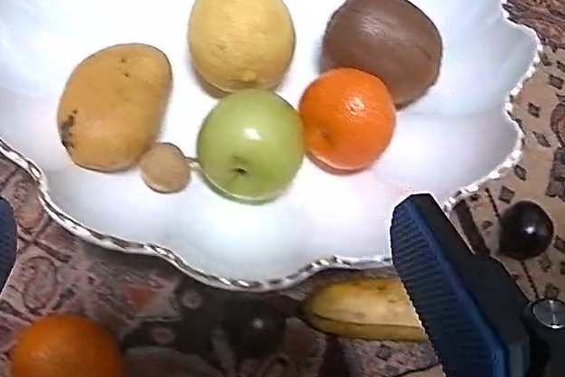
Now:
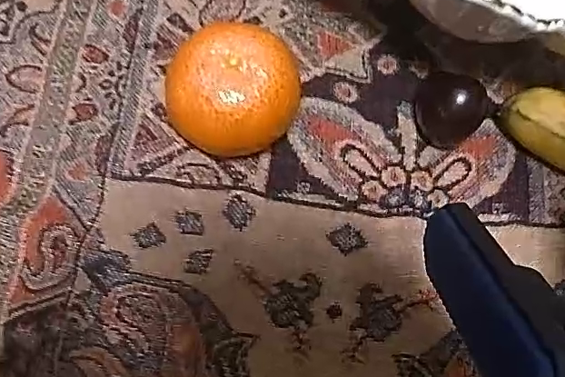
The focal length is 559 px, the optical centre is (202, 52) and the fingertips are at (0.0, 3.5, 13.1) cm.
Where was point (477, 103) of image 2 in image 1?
[274, 322]
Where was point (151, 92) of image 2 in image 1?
out of view
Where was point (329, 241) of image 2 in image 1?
out of view
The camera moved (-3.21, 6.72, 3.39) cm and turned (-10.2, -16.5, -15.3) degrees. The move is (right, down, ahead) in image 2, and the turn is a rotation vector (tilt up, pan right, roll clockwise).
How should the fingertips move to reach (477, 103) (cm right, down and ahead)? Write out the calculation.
In image 1: (274, 322)
Lens distortion: too large to triangulate
Depth by eye ≈ 17.6 cm
Right of the camera ≈ 9.5 cm
Down from the camera ≈ 1.7 cm
Offset = (right, down, depth) - fingertips = (9.5, 1.7, 17.6) - (0.0, 3.5, 13.1) = (9.5, -1.8, 4.5) cm
Between the fingers? no
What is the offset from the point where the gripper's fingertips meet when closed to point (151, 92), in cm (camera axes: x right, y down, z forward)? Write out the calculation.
In image 1: out of view, so can't triangulate
Depth by eye ≈ 21.0 cm
Right of the camera = (x - centre x) · depth / focal length = (151 - 202) · 21.0 / 559 = -1.9 cm
Down from the camera = (y - centre y) · depth / focal length = (92 - 52) · 21.0 / 559 = 1.5 cm
Offset = (right, down, depth) - fingertips = (-1.9, 1.5, 21.0) - (0.0, 3.5, 13.1) = (-1.9, -2.0, 7.9) cm
Between the fingers? no
